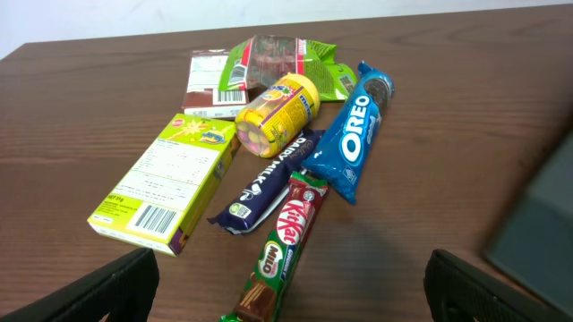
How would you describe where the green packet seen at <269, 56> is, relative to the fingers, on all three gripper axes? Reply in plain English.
0.026 m left, 0.026 m up and 0.347 m forward from the fingertips.

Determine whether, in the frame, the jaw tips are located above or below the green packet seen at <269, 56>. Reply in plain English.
The jaw tips appear below the green packet seen at <269, 56> in the frame.

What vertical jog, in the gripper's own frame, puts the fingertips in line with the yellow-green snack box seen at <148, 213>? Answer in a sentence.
The up/down offset of the yellow-green snack box seen at <148, 213> from the tool axis, in gripper coordinates, is 0.072 m down.

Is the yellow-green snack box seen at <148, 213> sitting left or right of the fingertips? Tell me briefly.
Left!

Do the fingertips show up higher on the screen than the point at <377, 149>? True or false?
False.

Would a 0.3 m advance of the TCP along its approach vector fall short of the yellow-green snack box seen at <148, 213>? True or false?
False

